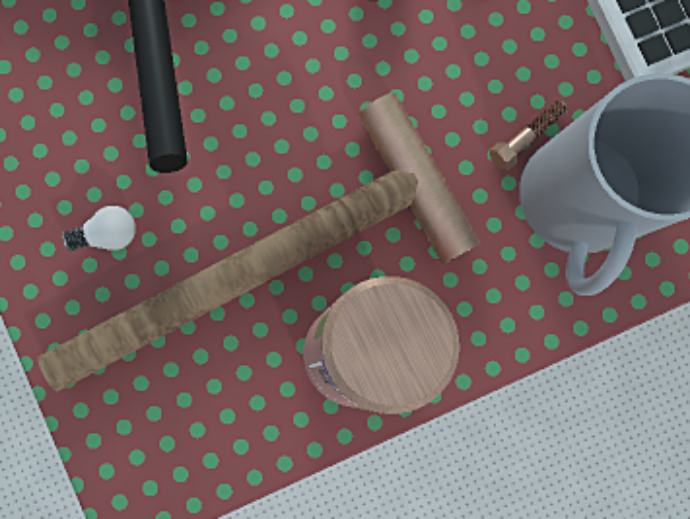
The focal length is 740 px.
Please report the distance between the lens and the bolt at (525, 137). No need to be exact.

50cm.

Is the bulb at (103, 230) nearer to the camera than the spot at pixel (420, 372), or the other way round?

The spot at pixel (420, 372).

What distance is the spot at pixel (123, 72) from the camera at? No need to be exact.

48cm.

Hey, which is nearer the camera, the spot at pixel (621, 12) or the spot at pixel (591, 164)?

The spot at pixel (591, 164).

